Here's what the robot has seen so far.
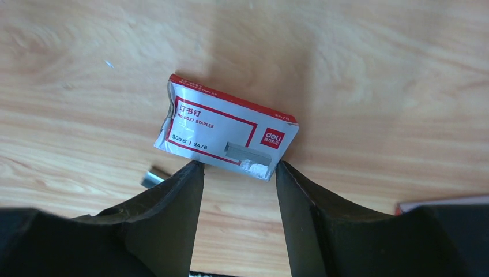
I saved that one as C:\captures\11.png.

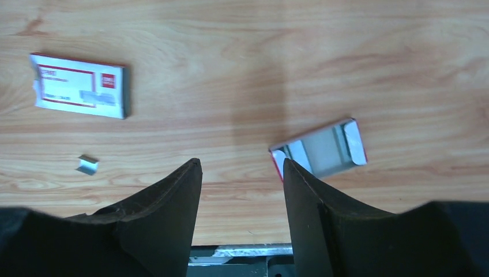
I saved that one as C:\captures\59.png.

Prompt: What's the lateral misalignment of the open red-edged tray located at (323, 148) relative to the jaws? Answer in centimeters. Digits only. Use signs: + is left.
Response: -6.5

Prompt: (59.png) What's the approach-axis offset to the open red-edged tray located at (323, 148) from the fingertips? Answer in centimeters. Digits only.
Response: 3.7

